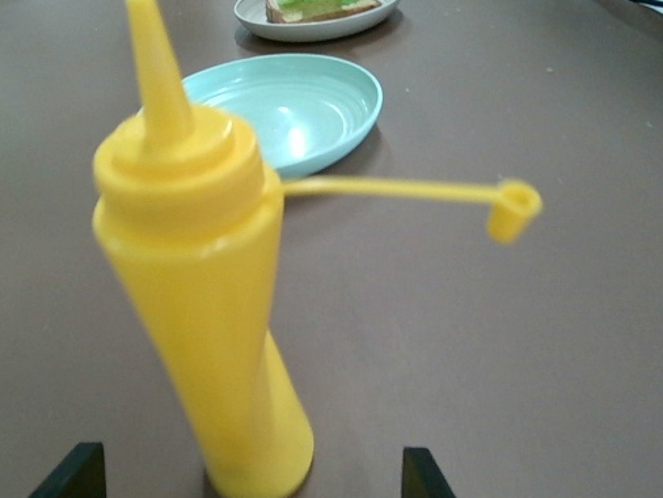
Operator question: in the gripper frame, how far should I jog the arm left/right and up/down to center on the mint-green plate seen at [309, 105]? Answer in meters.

Move the gripper 0.029 meters right and 0.169 meters up.

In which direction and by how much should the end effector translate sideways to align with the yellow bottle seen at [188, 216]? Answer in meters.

0.010 meters left or so.

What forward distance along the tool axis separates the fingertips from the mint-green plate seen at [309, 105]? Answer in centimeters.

28.5 centimeters along the approach axis.

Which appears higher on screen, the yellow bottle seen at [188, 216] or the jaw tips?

In the photo, the yellow bottle seen at [188, 216] appears higher than the jaw tips.

